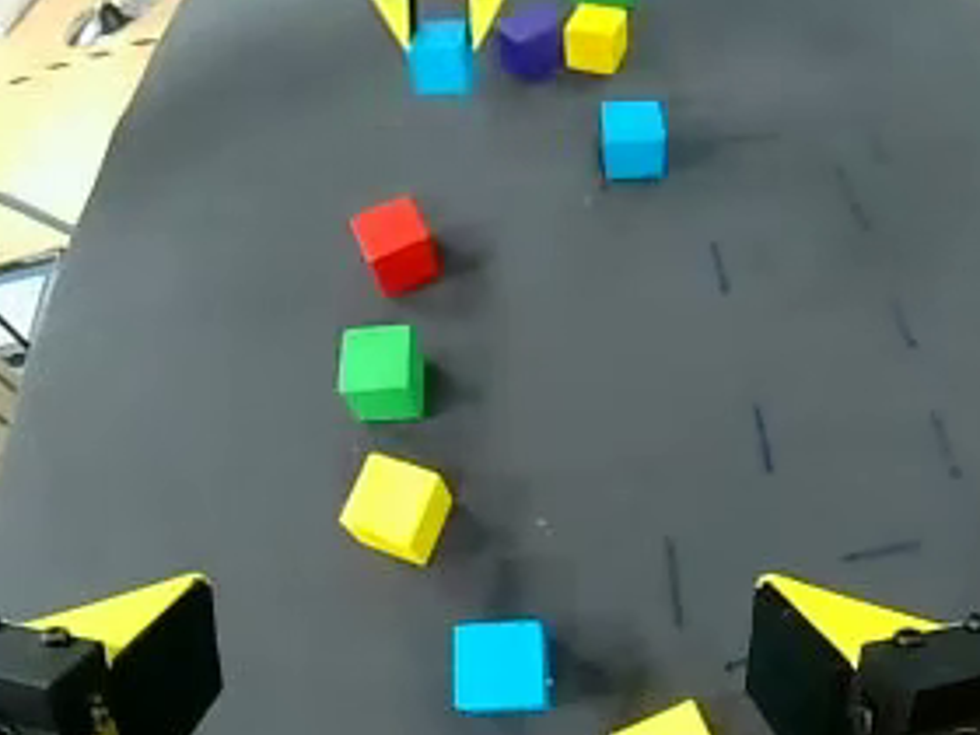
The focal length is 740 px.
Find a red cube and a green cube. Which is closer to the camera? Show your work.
Red cube: pixel (397, 246), depth ≈ 33.4 cm
Green cube: pixel (383, 362), depth ≈ 30.2 cm
Depths: 30.2 < 33.4
Closer: green cube
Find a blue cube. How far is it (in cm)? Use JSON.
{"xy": [498, 652], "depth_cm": 23.2}
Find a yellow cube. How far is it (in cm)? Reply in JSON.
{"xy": [397, 509], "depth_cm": 26.5}
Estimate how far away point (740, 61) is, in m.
0.426
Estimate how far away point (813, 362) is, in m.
0.310
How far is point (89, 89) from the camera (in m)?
1.826
